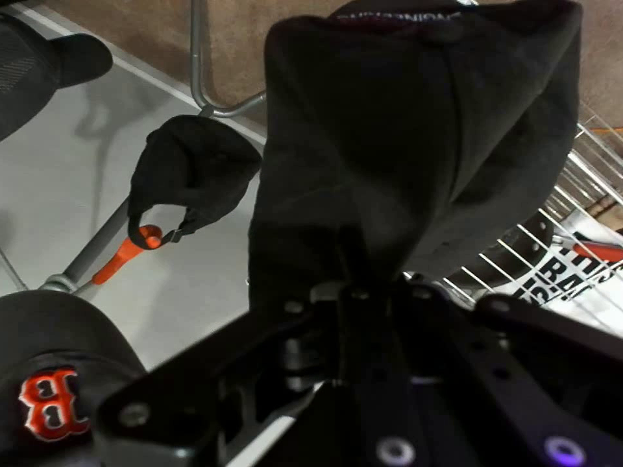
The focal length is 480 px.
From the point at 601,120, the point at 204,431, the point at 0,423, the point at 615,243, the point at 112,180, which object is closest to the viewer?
the point at 204,431

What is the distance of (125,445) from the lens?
0.077 m

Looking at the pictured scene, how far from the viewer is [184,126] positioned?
2.058ft

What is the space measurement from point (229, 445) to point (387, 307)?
2.11 inches

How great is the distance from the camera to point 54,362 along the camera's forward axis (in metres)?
0.330

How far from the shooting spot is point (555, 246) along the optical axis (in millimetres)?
926

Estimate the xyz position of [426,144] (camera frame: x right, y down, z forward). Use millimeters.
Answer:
(33, -26, 140)

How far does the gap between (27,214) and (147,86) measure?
715 millimetres

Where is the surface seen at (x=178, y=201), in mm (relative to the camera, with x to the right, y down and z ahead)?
(-155, -37, 542)

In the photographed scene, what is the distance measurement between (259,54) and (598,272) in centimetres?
112.5

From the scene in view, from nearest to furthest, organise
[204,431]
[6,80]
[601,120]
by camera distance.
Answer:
[204,431] → [6,80] → [601,120]

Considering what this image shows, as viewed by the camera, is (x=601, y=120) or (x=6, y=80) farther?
(x=601, y=120)

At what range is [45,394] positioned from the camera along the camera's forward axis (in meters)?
0.309

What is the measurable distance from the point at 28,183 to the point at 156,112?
0.519 meters

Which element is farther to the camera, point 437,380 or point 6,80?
point 6,80

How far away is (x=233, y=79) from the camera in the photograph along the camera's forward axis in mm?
1573

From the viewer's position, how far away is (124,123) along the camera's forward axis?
1.324m

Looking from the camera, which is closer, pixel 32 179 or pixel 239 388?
pixel 239 388

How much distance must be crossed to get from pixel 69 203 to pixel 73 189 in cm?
5.0

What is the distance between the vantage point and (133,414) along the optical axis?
83 millimetres

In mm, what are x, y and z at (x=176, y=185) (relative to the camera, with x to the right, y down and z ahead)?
(-157, -56, 546)

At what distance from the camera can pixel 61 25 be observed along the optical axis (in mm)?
1525

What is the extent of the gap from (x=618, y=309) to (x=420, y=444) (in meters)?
1.105
